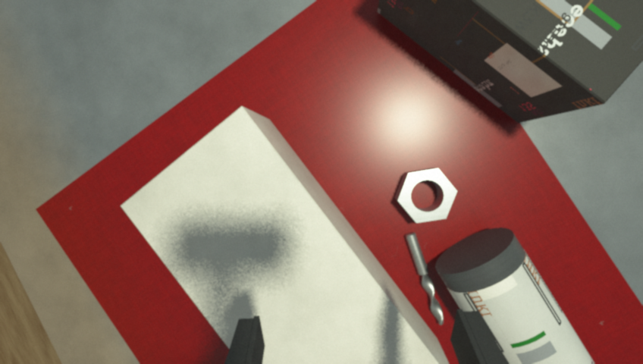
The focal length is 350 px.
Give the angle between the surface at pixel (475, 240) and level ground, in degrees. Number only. 90
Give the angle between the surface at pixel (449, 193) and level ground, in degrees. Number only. 0
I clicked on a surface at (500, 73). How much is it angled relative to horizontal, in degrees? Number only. 90
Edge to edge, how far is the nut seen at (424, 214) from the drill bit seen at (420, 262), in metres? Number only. 0.01
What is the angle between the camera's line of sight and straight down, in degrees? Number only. 6
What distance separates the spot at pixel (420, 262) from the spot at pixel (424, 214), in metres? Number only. 0.04
